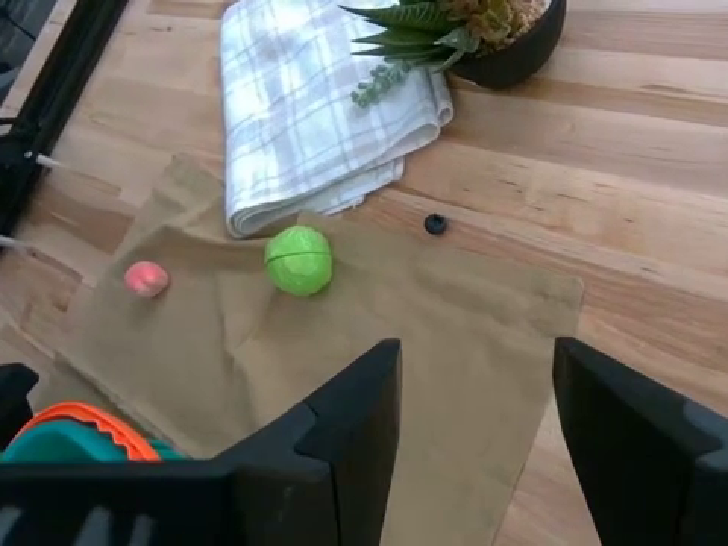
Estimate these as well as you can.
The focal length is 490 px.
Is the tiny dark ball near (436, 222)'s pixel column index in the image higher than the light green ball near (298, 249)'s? Yes.
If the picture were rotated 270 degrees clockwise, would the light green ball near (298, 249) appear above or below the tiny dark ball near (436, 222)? Below.
